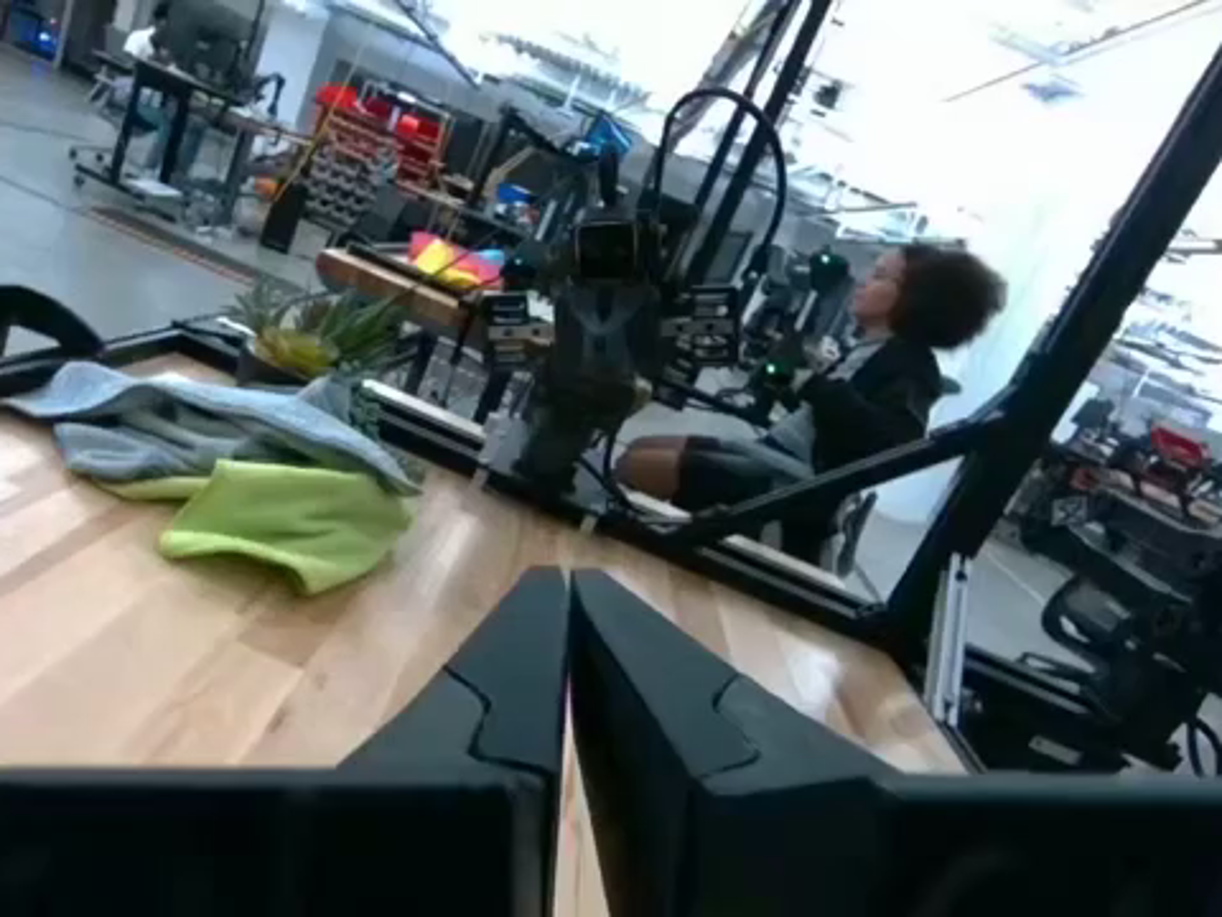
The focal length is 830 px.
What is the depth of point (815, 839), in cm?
4.1
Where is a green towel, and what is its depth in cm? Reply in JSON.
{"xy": [309, 520], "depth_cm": 50.5}
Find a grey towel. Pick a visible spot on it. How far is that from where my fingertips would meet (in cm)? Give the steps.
Where the fingertips would meet: pixel (580, 609), depth ≈ 11.0 cm
Grey towel: pixel (138, 429), depth ≈ 53.6 cm
Ahead = object depth − fingertip depth = 53.6 − 11.0 = 42.6 cm
Right of the fingertips ≈ -24.8 cm
Down from the fingertips ≈ -4.3 cm
Straight-line distance = √(ahead² + right² + down²) = √(42.6² + (-24.8)² + (-4.3)²) = 49.5 cm
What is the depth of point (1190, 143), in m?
0.627
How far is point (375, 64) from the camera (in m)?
4.830
